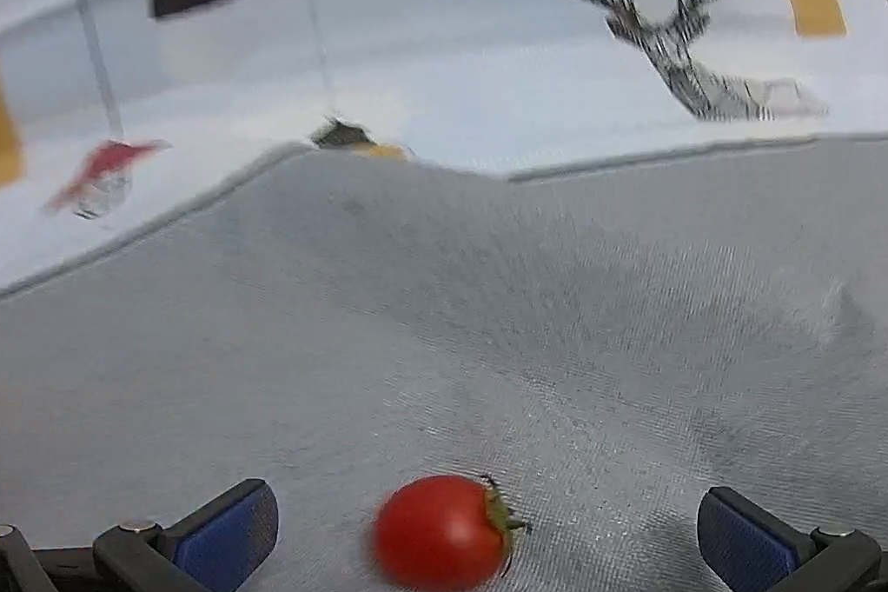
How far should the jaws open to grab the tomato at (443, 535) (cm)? approximately 3.3cm
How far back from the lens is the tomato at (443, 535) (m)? approximately 0.141m
